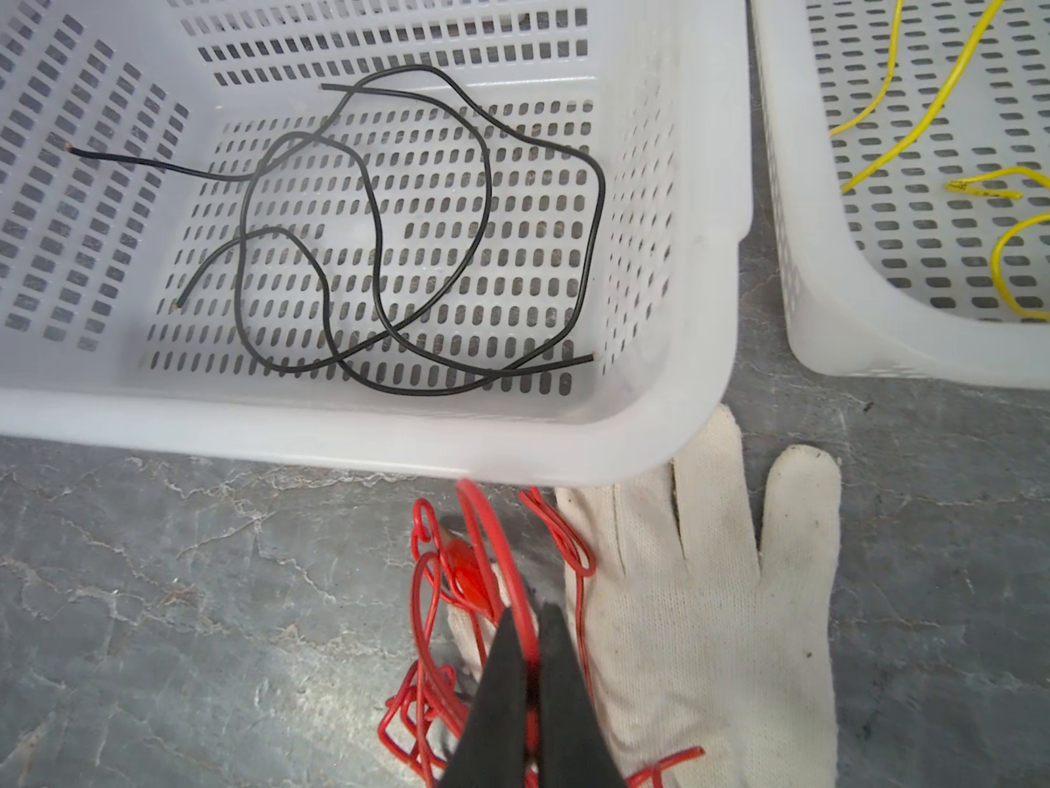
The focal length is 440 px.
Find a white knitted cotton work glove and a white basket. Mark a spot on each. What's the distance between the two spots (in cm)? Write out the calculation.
White knitted cotton work glove: at (707, 614), depth ≈ 16.8 cm
White basket: at (46, 253), depth ≈ 23.2 cm
Offset in the image plane ≈ 35.3 cm
Depth offset = 23.2 - 16.8 = 6.4 cm
Total distance = √(offset in the image plane² + depth offset²) = √(35.3² + 6.4²) = 35.9 cm
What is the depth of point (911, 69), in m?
0.23
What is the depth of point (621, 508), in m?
0.18
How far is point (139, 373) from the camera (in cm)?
25.4
